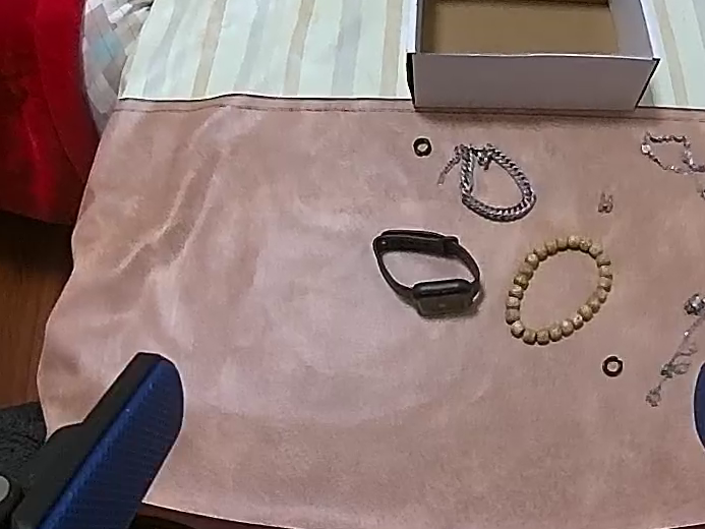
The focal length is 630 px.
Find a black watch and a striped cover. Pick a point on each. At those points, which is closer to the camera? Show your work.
Black watch: at (432, 295), depth ≈ 40.4 cm
Striped cover: at (275, 6), depth ≈ 53.5 cm
Compare the depths: 40.4 < 53.5
Answer: black watch
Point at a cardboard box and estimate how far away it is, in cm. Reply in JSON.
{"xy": [512, 24], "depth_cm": 52.3}
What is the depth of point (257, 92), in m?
0.493
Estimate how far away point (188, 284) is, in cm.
41.9
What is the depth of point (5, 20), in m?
0.481
